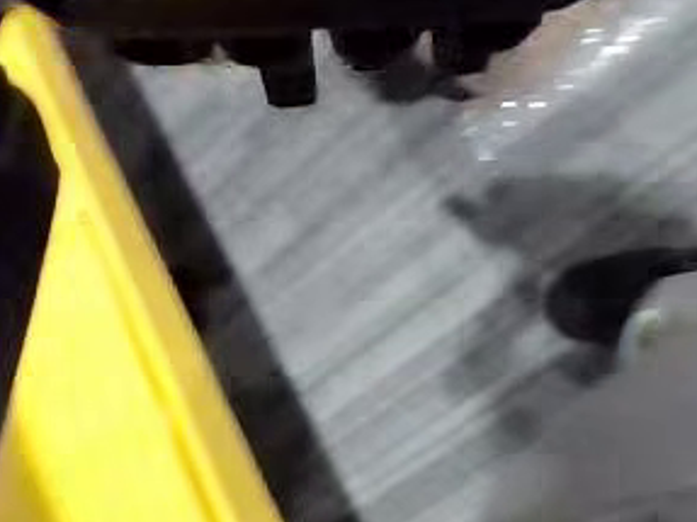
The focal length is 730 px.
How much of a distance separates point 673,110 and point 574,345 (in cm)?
21.0

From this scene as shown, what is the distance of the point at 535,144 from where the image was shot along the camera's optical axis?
0.670m

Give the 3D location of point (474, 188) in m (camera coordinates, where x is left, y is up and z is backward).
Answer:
(-0.114, 0.067, -0.696)

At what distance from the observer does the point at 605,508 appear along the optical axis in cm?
18.6

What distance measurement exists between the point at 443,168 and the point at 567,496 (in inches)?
20.99

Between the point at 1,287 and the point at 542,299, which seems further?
the point at 542,299

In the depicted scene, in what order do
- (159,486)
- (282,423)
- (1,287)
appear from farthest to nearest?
(282,423) → (159,486) → (1,287)

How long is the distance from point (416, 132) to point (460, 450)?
29.9 cm

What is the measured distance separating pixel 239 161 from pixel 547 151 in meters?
0.323

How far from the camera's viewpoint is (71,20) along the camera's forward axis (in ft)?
0.230

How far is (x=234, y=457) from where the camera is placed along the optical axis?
56.8cm

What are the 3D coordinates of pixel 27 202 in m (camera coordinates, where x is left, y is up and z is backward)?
(0.032, 0.006, -0.069)

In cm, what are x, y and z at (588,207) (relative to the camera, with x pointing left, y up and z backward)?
(-20.1, 4.6, -65.6)

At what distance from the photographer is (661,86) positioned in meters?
0.627

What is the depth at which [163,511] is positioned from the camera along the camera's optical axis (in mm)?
565

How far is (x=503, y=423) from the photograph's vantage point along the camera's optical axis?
2.293ft

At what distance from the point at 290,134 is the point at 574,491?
2.030ft

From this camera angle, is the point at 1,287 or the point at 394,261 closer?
the point at 1,287

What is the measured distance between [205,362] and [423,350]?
230mm

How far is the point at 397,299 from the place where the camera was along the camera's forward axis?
0.734 meters

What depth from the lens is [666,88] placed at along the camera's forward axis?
625 mm

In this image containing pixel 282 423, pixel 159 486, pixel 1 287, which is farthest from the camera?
pixel 282 423

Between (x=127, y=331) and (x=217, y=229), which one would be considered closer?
(x=127, y=331)
